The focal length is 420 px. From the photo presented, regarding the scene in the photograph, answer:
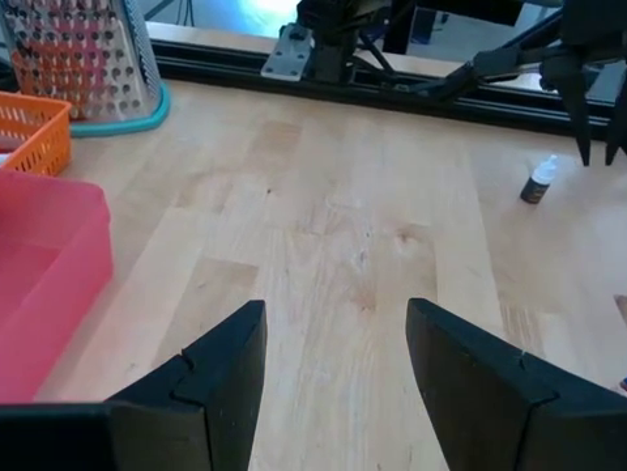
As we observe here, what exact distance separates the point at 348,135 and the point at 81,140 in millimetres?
286

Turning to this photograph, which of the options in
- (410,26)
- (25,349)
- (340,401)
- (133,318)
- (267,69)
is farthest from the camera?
(410,26)

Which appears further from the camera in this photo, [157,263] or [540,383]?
[157,263]

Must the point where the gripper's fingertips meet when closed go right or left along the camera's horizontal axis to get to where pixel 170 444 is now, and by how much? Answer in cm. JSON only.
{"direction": "left", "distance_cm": 2.1}

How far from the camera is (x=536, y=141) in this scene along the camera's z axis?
1.656 ft

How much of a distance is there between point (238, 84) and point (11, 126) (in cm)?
25.6

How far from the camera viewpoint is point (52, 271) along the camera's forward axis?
0.753 feet

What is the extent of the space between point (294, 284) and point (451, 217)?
0.17 m

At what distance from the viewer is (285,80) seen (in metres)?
0.52

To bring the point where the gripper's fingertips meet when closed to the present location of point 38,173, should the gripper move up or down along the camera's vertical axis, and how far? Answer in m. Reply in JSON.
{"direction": "up", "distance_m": 0.074}

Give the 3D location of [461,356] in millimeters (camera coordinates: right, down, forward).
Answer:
(27, 22, 78)

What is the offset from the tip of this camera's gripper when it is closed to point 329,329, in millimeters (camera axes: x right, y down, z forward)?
(6, 45, 187)

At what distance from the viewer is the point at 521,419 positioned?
61 mm

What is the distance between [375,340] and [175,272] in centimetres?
15.7

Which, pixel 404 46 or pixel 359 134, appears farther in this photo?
pixel 404 46

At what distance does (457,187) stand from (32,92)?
448mm

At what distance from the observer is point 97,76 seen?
0.42 m

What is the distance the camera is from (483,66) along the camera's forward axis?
469 mm

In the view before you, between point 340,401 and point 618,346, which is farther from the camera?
point 618,346

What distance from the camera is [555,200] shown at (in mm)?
427

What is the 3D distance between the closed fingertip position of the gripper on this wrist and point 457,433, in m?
0.04

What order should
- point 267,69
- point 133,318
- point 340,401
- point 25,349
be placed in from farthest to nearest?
point 267,69
point 133,318
point 340,401
point 25,349

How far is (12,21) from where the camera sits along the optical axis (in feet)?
1.29

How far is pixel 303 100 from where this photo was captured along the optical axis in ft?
1.74

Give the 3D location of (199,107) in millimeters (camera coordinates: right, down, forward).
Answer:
(-135, -151, 495)

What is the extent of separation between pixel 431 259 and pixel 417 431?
0.14 meters

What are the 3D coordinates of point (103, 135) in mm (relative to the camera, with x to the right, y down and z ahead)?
(-223, -106, 439)
